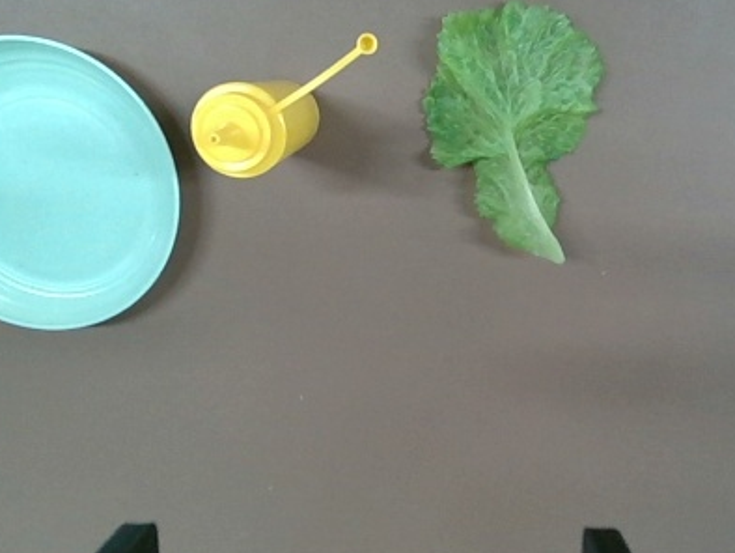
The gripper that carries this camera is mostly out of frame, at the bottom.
Depth-wise, along the approach, the mint-green plate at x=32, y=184 lies in front of the fingers by thirty-five centimetres.
The TCP, moving up or down in the tool frame to center on the green lettuce leaf, needs to go fourteen centimetres up.
From the hand's current position, the green lettuce leaf is to the right.
In the gripper's forward direction, the gap from the tips to the green lettuce leaf measures thirty-two centimetres.
Before approaching the mint-green plate, the arm must first move twenty-six centimetres to the left and nine centimetres up.
